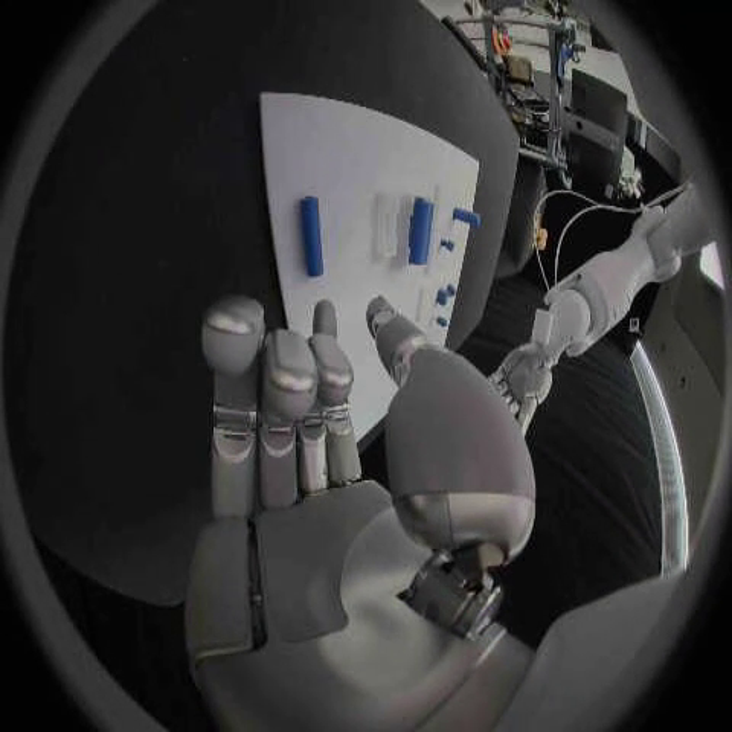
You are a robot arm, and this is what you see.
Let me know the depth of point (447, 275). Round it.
around 34 cm
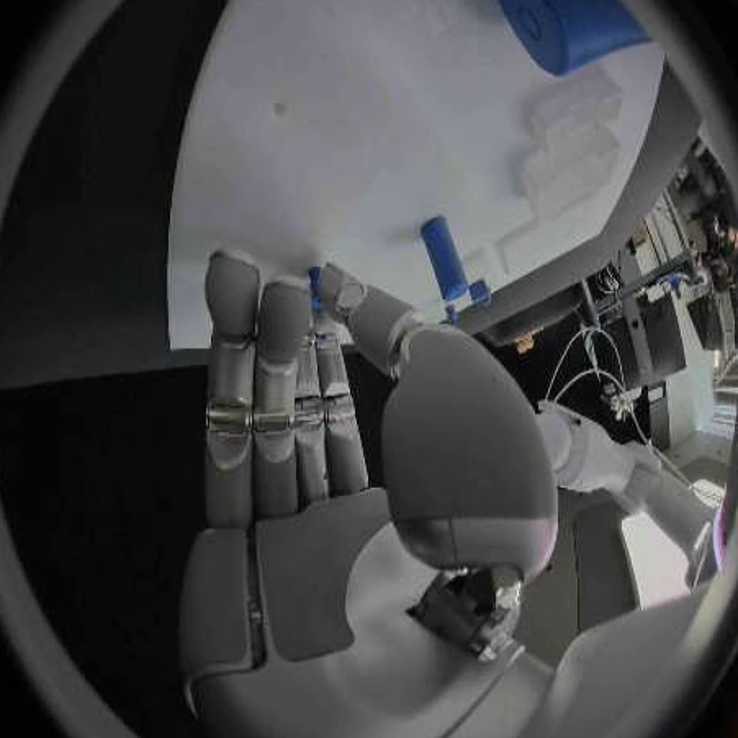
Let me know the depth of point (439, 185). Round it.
around 10 cm
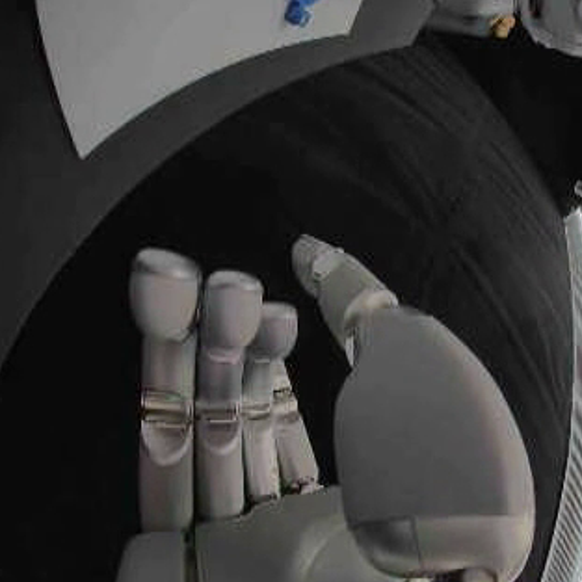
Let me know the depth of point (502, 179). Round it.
around 136 cm
